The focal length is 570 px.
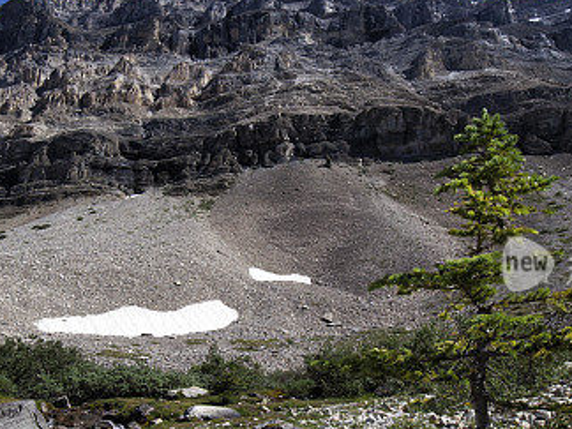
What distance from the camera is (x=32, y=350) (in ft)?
83.6

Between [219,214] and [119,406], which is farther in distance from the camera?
[219,214]

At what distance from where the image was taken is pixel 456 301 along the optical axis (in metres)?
5.04

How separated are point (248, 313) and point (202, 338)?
6542mm

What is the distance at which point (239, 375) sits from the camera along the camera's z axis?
22.0 meters

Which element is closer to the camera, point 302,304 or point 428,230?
point 302,304

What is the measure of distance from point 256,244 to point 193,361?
32112 mm

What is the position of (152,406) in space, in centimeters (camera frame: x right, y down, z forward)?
(-434, 623, 1734)

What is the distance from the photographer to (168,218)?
6677 cm

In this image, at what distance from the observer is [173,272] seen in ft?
160

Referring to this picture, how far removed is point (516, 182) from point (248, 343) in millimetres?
31917

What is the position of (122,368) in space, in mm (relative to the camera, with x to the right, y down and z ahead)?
(-7349, 6900, 23936)

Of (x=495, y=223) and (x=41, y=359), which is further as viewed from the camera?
(x=41, y=359)

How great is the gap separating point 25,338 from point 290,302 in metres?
20.6

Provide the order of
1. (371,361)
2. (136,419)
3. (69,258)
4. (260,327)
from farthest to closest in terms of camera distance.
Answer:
(69,258) → (260,327) → (136,419) → (371,361)

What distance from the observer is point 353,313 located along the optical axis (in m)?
43.1

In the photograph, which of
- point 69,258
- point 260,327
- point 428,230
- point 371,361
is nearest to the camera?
point 371,361

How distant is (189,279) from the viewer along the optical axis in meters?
47.7

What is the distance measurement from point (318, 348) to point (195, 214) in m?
37.9

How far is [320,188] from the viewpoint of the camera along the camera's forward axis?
7501 centimetres

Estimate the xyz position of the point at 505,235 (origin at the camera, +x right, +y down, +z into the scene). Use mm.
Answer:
(1686, 207, 4932)

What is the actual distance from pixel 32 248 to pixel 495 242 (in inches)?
2185

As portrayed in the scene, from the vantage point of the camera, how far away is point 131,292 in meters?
44.8
